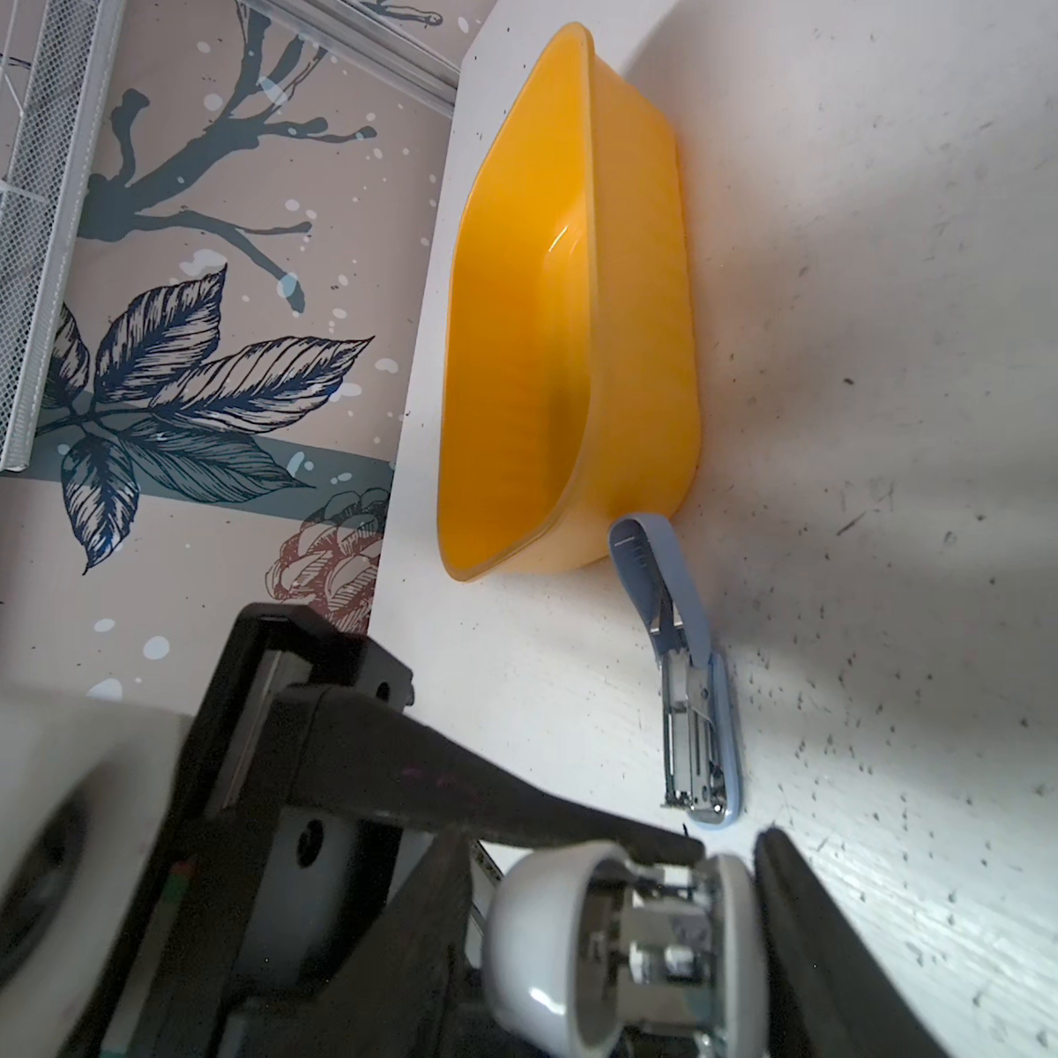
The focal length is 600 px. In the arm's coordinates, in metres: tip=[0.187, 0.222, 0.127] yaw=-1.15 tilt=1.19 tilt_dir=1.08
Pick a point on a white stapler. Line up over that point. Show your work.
White stapler: at (618, 952)
Spot straight below the gripper: (601, 859)
Gap right in the image ≈ 0.006 m
Gap up in the image ≈ -0.010 m
Image right, in the arm's axes = (cos(yaw), sin(yaw)) = (cos(-1.15), sin(-1.15)) = (0.408, -0.913)
Image up, in the arm's axes = (-sin(yaw), cos(yaw)) = (0.913, 0.408)
Move = gap right × image right + gap up × image up = 0.006 × (0.408, -0.913) + (-0.010) × (0.913, 0.408) = (-0.007, -0.010) m
Goal = tip + move = (0.187, 0.222) + (-0.007, -0.010) = (0.180, 0.212) m
Distance to move = √((-0.007)² + (-0.010)²) = 0.012 m
Lined up to begin with (within 0.02 m)? 0.012 < 0.02, so yes
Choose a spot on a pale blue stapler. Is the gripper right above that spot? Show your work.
Pale blue stapler: at (693, 705)
Spot straight below the gripper: (601, 859)
Gap right in the image ≈ -0.084 m, ignoring height (the point only appears right of the landing spot because of the viewpoint)
Gap up in the image ≈ 0.031 m
Image right, in the arm's axes = (cos(yaw), sin(yaw)) = (cos(-1.15), sin(-1.15)) = (0.408, -0.913)
Image up, in the arm's axes = (-sin(yaw), cos(yaw)) = (0.913, 0.408)
Move = gap right × image right + gap up × image up = -0.084 × (0.408, -0.913) + 0.031 × (0.913, 0.408) = (-0.006, 0.089) m
Goal = tip + move = (0.187, 0.222) + (-0.006, 0.089) = (0.181, 0.311) m
Distance to move = √((-0.006)² + 0.089²) = 0.089 m
Lined up (within 0.02 m)? 0.089 ≥ 0.02, so no
